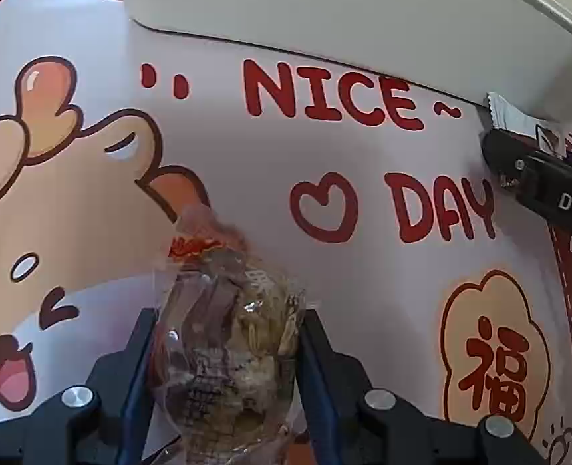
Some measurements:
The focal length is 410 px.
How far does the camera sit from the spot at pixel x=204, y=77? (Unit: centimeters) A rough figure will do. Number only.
16
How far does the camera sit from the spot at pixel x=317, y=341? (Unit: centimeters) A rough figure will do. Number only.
10
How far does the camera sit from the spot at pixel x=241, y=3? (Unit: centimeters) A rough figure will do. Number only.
15
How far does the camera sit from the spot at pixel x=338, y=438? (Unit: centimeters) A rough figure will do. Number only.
7
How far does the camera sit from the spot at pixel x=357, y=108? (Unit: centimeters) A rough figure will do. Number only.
18
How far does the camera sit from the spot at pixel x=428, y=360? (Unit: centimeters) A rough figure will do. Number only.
15
